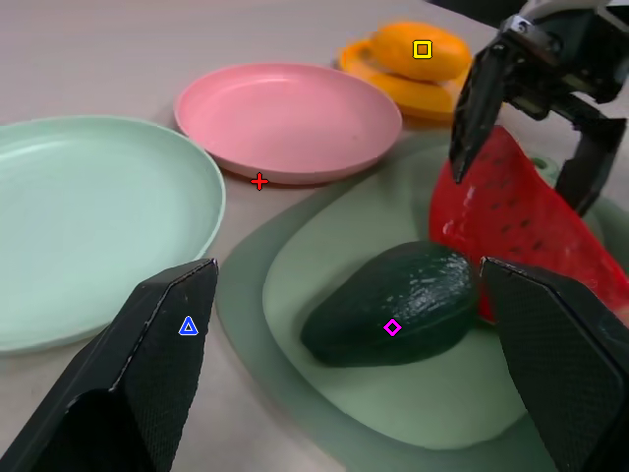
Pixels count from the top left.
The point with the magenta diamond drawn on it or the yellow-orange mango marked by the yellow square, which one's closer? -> The point with the magenta diamond drawn on it
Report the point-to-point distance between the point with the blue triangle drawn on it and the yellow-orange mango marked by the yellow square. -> ~415 mm
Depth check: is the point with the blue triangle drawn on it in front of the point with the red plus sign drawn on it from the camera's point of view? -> Yes
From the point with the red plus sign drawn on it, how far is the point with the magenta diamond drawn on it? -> ~163 mm
